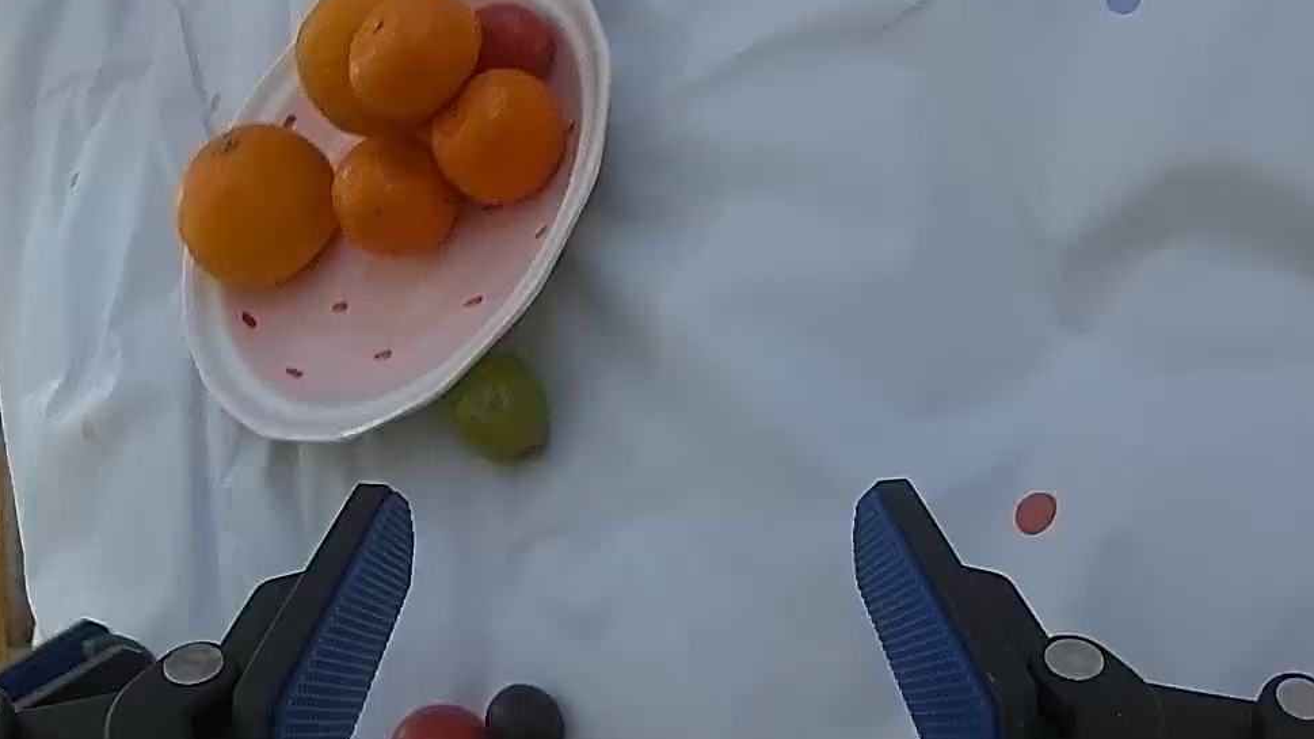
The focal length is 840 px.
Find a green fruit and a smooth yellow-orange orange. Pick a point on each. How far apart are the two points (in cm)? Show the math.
Green fruit: at (496, 407), depth ~ 23.5 cm
Smooth yellow-orange orange: at (255, 198), depth ~ 27.6 cm
Gap across the image ~ 11.6 cm
Depth gap = 27.6 - 23.5 = 4.1 cm
Total distance = sqrt(gap across the image**2 + depth gap**2) = sqrt(11.6**2 + 4.1**2) = 12.3 cm
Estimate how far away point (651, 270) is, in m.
0.237
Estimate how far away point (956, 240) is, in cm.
19.5
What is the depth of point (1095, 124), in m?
0.184
